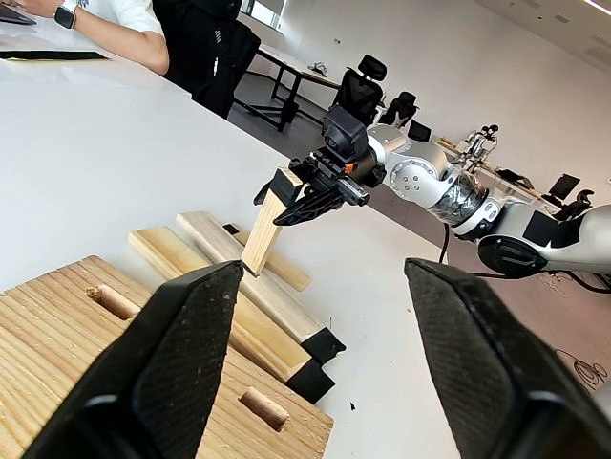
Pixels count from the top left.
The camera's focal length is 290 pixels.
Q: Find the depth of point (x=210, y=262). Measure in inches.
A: approximately 12.5 inches
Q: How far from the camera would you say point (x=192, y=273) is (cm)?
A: approximately 8.1 centimetres
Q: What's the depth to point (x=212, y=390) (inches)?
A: approximately 3.0 inches
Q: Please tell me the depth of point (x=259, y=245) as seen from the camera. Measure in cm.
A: approximately 29.4 centimetres
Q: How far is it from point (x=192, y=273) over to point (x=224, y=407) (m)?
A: approximately 0.155 metres
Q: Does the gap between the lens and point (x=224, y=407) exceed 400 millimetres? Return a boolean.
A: false
